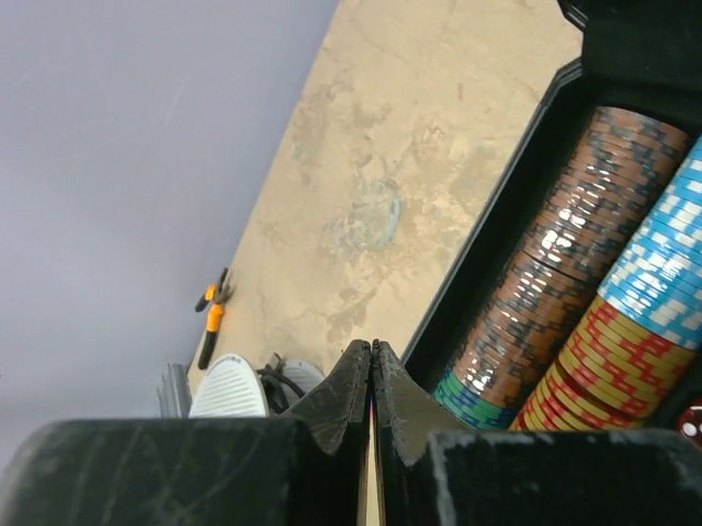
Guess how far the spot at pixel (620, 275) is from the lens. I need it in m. 0.168
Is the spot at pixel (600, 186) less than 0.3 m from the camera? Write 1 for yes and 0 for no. 1
